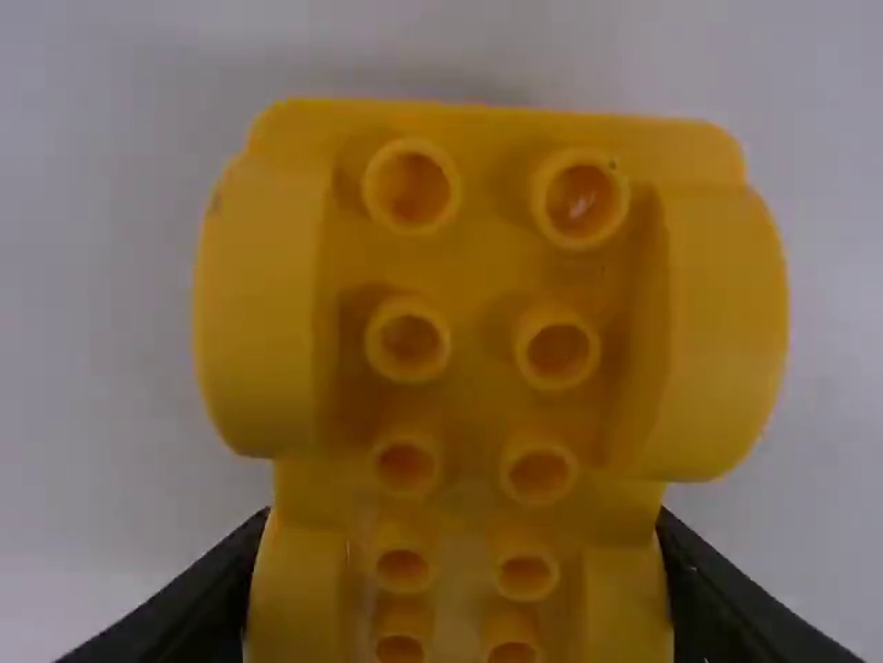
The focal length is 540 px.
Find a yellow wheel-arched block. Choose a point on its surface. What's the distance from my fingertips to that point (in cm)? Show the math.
Where the fingertips would meet: pixel (456, 532), depth ≈ 9.5 cm
Yellow wheel-arched block: pixel (476, 276), depth ≈ 6.2 cm
Ahead = object depth − fingertip depth = 6.2 − 9.5 = -3.3 cm
Right of the fingertips ≈ 0.2 cm
Down from the fingertips ≈ -4.1 cm
Straight-line distance = √(ahead² + right² + down²) = √((-3.3)² + 0.2² + (-4.1)²) = 5.3 cm
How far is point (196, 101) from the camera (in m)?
0.088
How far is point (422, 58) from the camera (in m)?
0.086
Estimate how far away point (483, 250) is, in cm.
6.1
